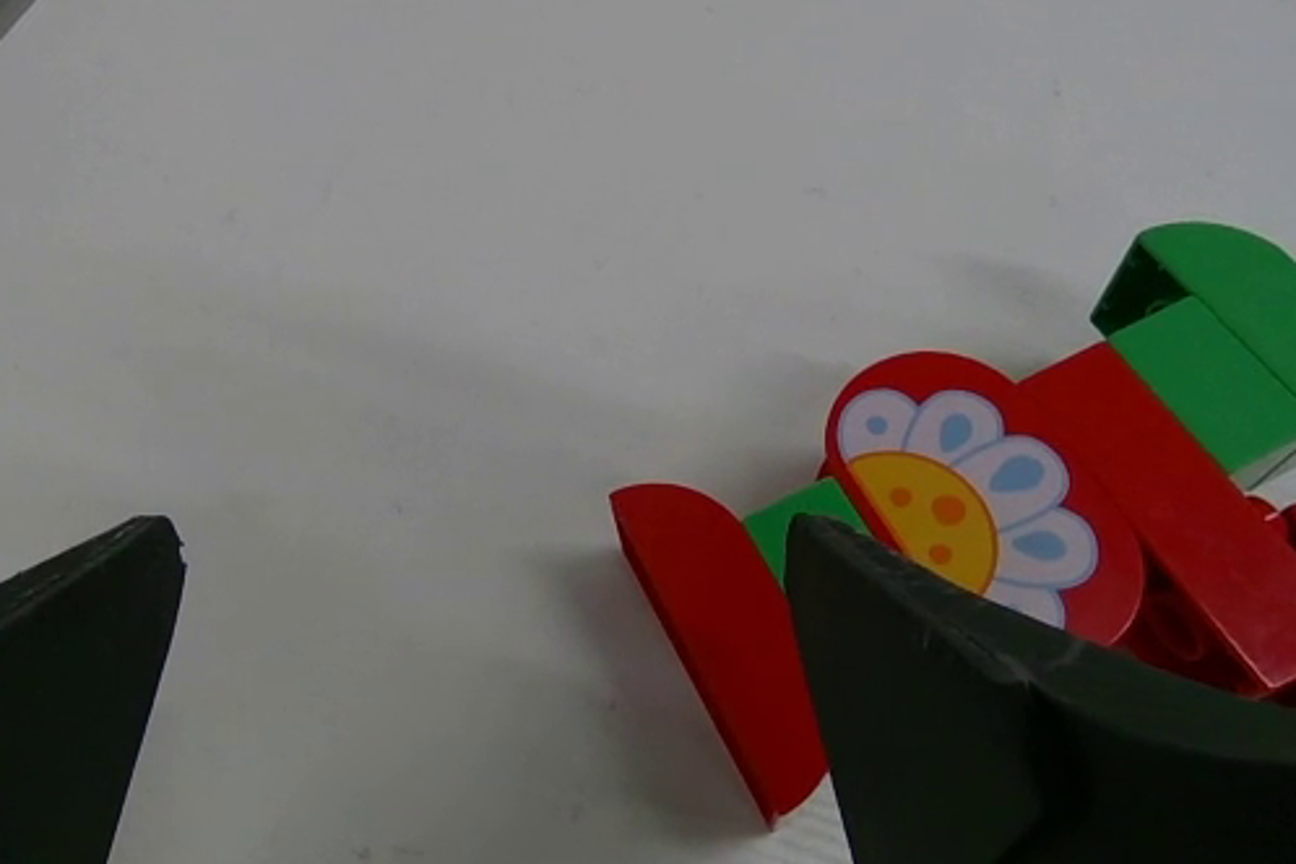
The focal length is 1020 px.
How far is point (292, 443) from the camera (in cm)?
23.5
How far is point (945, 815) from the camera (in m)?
0.095
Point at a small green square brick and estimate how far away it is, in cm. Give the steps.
Location: (1188, 357)
Endpoints: (1146, 318), (1288, 460)
Size in the image = √((1288 − 1146)² + (460 − 318)²) = 201 px
Actual size ≈ 3.4 cm
Depth = focal length × actual size ÷ size in the image = 1020 × 3.4 ÷ 201 = 17.3 cm
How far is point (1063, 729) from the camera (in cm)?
7.5
